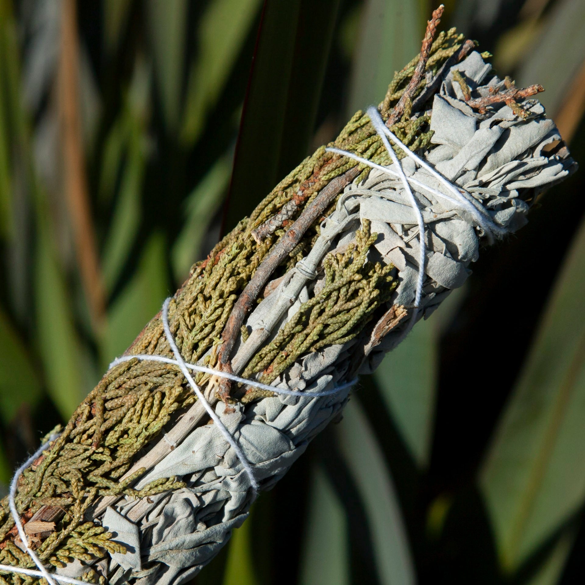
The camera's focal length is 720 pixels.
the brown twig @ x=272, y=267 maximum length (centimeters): 5
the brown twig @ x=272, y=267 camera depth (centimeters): 14
